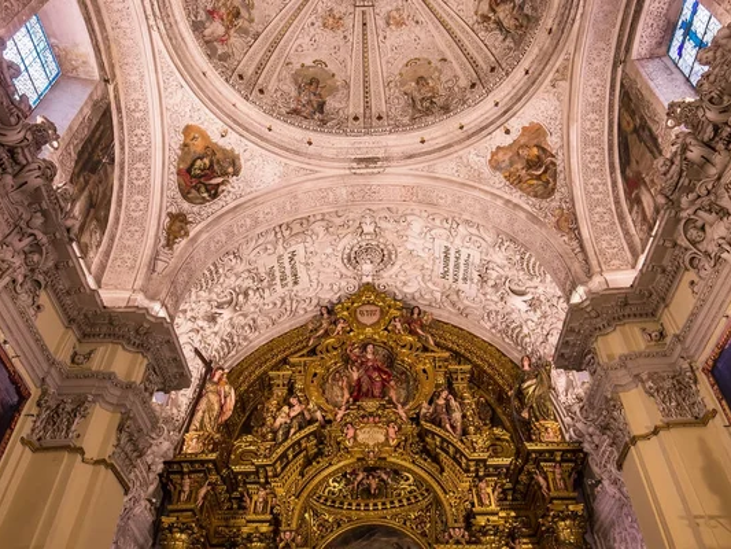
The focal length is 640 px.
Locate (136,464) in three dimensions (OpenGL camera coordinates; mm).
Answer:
(-3247, -2694, -9178)

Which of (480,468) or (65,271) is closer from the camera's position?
(65,271)

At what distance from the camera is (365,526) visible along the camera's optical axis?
11204 mm

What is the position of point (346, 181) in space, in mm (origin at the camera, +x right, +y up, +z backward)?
(-376, 1821, -12664)

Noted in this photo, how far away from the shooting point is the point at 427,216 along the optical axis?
12.9 meters

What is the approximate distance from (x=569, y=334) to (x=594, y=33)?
5.12 m

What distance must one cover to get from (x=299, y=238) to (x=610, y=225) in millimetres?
5985

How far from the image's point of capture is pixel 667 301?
28.9 ft

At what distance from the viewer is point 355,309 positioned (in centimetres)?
1429

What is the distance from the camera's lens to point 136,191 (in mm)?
11159

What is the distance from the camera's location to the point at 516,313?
43.1 ft

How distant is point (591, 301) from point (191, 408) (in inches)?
310

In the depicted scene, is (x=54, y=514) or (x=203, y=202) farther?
(x=203, y=202)

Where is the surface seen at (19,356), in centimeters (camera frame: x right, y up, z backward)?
(-417, -98, -783)

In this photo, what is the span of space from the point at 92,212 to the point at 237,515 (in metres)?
5.82

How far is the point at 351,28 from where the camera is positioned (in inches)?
532

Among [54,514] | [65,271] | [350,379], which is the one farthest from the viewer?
[350,379]

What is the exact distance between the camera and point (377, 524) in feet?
36.8

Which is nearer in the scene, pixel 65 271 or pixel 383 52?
pixel 65 271

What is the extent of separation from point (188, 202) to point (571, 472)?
8307mm

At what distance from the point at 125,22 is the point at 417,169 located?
18.8 feet

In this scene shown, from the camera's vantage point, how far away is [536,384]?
12.2 m

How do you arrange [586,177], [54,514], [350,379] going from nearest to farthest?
[54,514], [586,177], [350,379]
